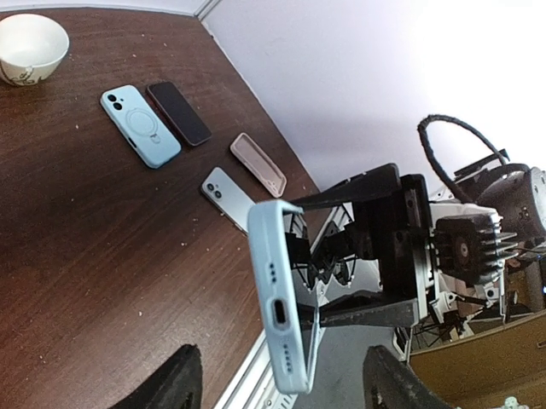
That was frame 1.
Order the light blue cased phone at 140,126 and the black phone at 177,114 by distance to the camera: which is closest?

The light blue cased phone

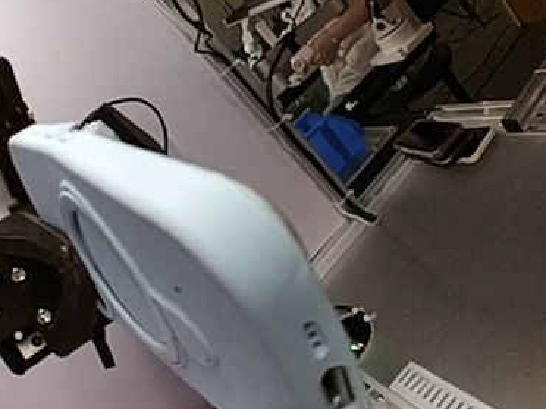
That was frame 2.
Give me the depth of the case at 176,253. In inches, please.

3.0 inches

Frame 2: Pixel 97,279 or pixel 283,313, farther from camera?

Pixel 97,279

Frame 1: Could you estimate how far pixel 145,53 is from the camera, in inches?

18.7 inches

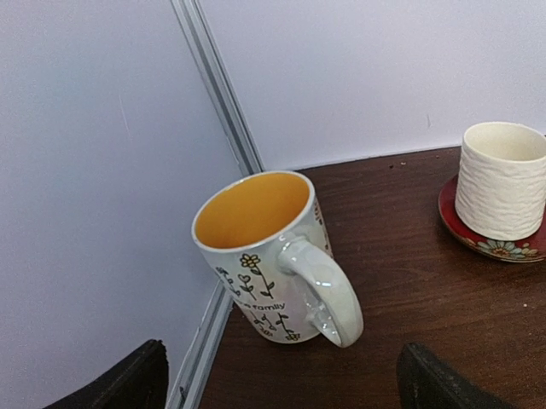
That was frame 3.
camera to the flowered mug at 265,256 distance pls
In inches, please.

6.3 inches

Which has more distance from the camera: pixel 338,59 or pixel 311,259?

Pixel 338,59

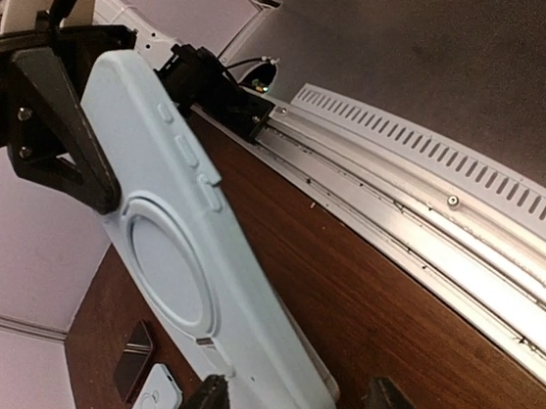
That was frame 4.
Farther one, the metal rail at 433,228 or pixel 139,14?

Pixel 139,14

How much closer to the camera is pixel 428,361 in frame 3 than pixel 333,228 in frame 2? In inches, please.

30.2 inches

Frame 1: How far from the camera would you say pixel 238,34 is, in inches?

29.1 inches

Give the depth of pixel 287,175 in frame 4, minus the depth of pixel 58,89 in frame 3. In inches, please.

9.2 inches

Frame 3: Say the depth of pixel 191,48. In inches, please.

14.8 inches

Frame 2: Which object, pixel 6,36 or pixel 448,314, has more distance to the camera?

Pixel 6,36

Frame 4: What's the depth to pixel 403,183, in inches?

11.7 inches

